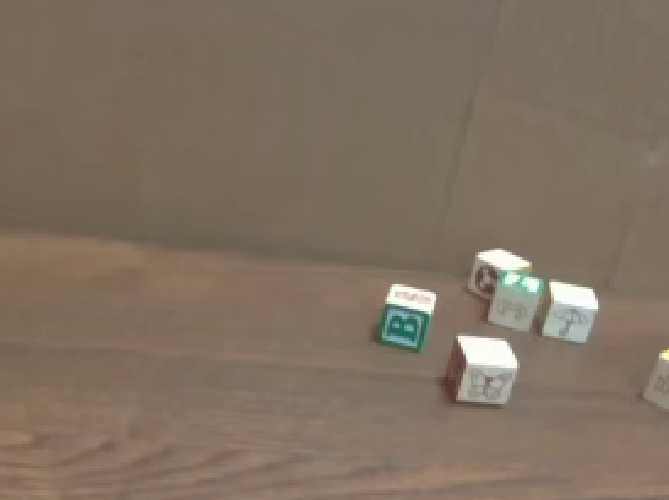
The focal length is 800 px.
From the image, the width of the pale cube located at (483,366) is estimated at four centimetres.
